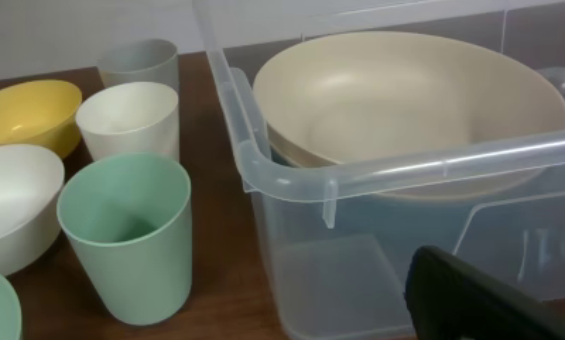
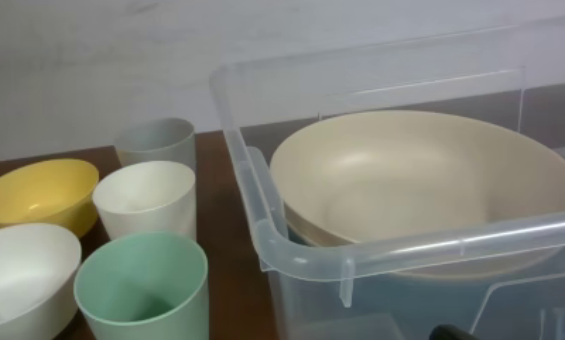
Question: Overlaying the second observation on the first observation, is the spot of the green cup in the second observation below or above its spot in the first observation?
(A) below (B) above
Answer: (A) below

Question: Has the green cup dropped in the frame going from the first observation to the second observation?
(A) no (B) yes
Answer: (B) yes

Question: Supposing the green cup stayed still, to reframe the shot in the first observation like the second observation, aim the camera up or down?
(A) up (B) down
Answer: (A) up

